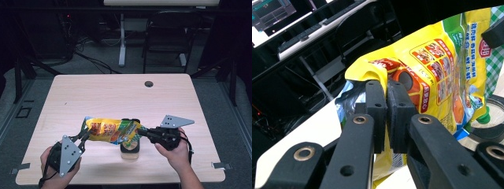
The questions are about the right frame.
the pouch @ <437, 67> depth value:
15 centimeters
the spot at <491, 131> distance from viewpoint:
21 centimeters
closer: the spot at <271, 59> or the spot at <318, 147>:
the spot at <318, 147>
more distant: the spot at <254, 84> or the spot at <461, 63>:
the spot at <254, 84>
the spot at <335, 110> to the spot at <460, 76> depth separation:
37 centimeters
